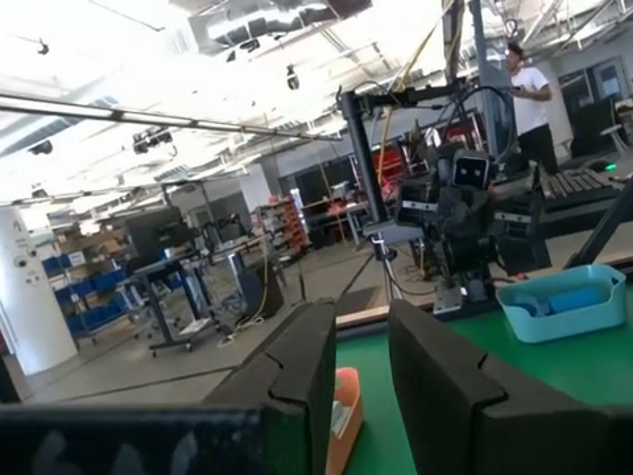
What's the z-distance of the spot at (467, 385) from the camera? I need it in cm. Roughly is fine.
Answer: Approximately 6 centimetres.
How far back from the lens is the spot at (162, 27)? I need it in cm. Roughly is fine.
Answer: The depth is 358 centimetres.
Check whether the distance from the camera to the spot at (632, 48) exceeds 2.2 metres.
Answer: yep
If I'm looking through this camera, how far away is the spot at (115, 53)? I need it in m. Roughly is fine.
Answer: The depth is 3.75 metres.
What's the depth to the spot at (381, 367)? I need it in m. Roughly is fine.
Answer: Depth: 0.62 metres.
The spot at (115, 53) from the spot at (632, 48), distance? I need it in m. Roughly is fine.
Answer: Looks like 4.96 metres.
